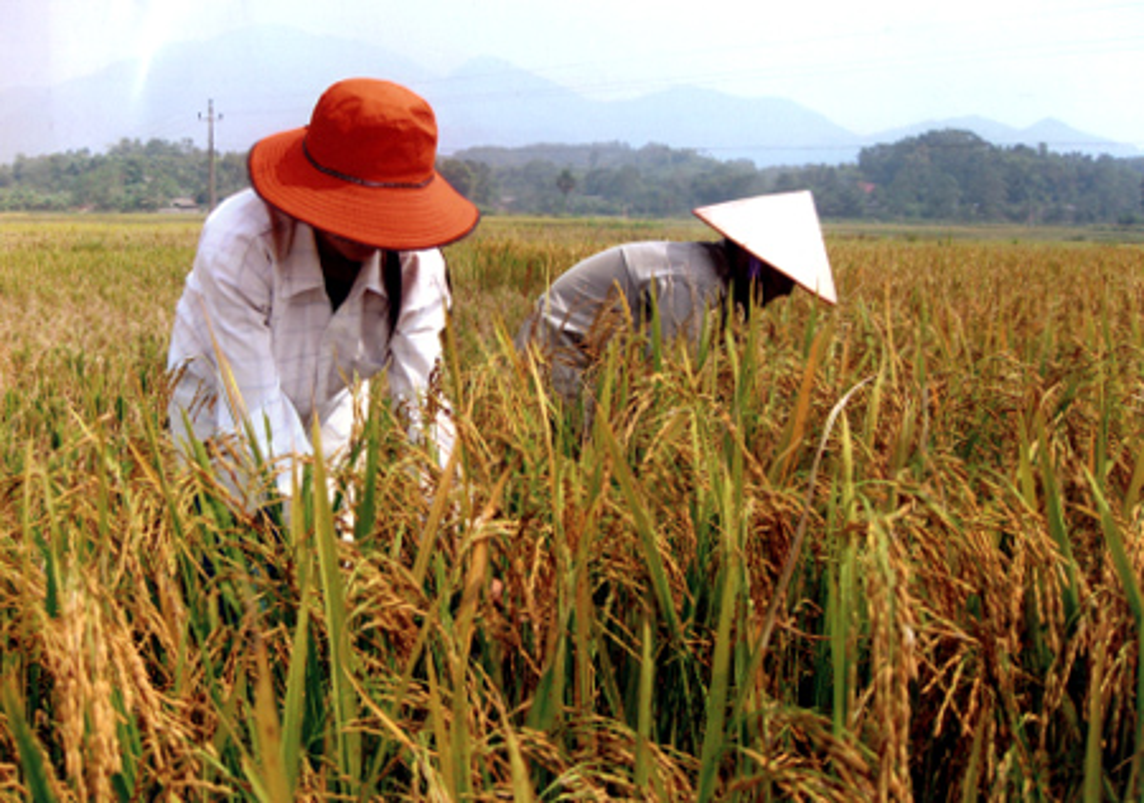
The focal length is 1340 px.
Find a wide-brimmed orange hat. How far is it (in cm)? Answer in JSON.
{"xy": [364, 168], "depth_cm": 216.7}
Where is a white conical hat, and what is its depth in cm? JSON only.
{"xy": [779, 237], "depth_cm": 293.0}
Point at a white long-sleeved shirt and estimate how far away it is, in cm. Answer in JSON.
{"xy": [298, 339], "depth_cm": 242.5}
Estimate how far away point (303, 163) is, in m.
2.21
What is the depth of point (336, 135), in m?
2.15
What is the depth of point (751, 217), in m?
2.96
